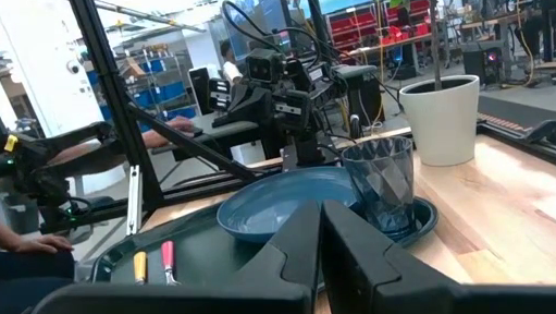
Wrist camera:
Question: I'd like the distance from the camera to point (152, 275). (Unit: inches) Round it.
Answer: ~20 in

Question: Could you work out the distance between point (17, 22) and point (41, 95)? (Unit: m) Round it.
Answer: ~0.70 m

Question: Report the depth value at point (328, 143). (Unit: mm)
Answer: ~769 mm

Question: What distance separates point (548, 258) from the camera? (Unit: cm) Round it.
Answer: ~33 cm

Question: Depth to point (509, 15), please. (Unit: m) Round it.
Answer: ~4.42 m

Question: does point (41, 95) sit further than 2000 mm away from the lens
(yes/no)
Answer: yes

